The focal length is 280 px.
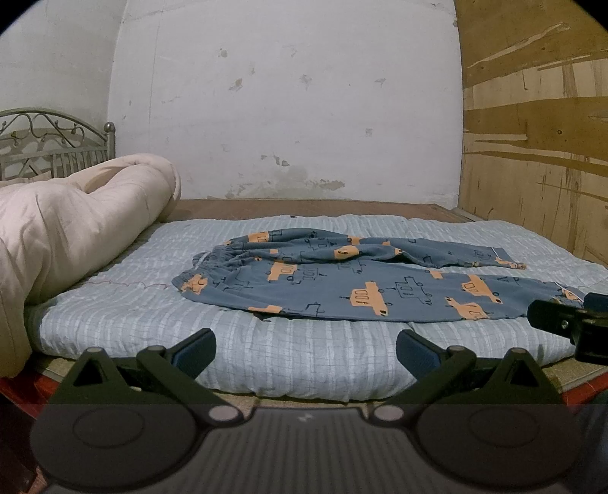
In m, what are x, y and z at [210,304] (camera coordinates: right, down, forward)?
(-0.111, 0.047, 0.315)

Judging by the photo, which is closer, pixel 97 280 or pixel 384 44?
pixel 97 280

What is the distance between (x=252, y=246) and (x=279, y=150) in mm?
1147

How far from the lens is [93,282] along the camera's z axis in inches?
15.03

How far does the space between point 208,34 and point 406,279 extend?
1.784 m

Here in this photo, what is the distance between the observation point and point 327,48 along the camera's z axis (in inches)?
49.91

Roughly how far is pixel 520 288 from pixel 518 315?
0.337ft

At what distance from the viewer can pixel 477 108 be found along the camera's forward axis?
1191mm

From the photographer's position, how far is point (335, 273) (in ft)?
1.390

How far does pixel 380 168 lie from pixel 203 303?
1.452m

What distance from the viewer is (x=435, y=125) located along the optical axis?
1.409 metres

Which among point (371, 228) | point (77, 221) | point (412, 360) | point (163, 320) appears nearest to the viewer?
point (412, 360)

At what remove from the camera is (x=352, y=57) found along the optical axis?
4.221ft

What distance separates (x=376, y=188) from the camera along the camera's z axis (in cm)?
156.5

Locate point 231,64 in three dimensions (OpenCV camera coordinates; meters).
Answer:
(-0.428, -1.153, 1.300)

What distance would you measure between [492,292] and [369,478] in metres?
0.405

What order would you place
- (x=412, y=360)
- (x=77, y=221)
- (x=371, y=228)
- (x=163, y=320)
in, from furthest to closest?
(x=371, y=228) > (x=77, y=221) > (x=163, y=320) > (x=412, y=360)

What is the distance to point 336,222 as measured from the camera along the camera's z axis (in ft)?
2.502

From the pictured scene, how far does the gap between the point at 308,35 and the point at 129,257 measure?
5.042 feet

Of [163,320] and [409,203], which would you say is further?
[409,203]

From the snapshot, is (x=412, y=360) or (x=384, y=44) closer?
(x=412, y=360)

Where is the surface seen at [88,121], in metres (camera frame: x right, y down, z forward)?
(-1.321, -0.867, 1.173)

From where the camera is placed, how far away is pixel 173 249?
0.557 meters
